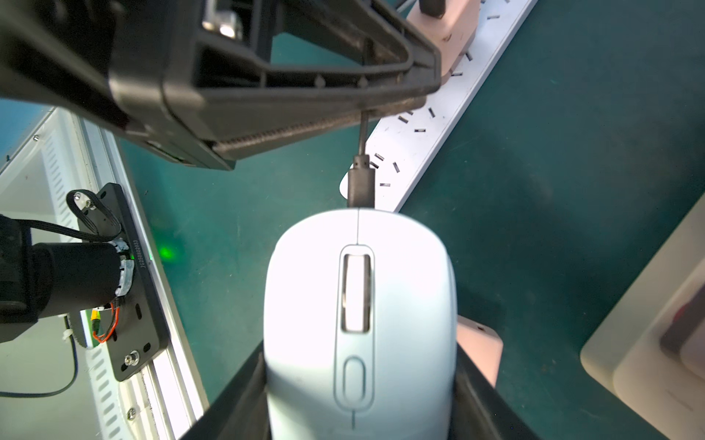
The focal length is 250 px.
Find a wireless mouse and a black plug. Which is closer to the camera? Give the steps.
Wireless mouse: at (361, 323), depth ~ 6.7 cm
Black plug: at (361, 183), depth ~ 9.0 cm
Depths: 6.7 < 9.0
Answer: wireless mouse
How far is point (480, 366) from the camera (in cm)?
14.0
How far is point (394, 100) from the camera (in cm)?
8.6
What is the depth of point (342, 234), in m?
0.074
